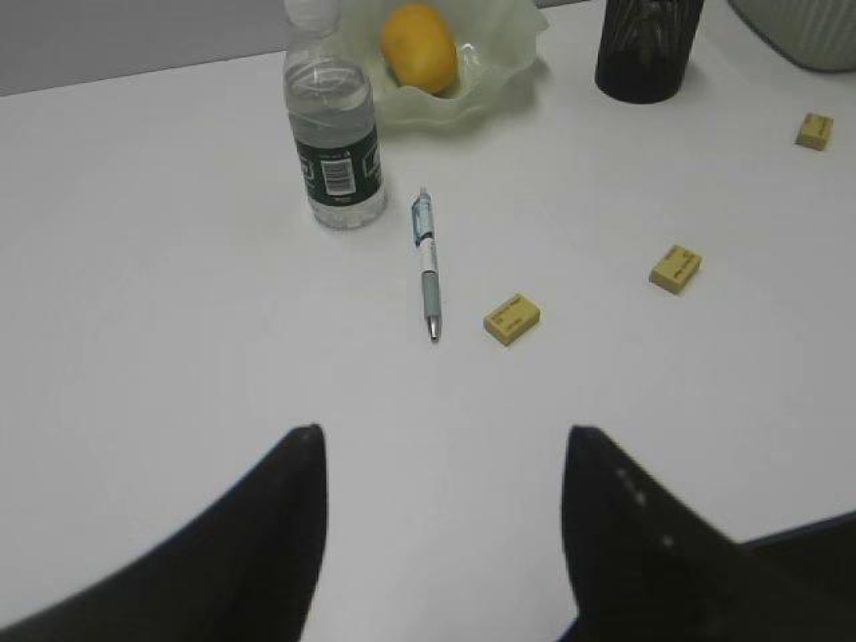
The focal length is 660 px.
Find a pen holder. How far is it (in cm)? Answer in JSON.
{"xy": [649, 48], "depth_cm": 56.5}
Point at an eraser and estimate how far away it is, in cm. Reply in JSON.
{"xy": [511, 318], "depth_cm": 42.6}
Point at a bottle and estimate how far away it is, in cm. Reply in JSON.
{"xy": [333, 134], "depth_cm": 44.0}
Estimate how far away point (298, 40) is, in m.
0.410
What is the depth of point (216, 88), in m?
0.639
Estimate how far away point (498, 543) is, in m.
0.343
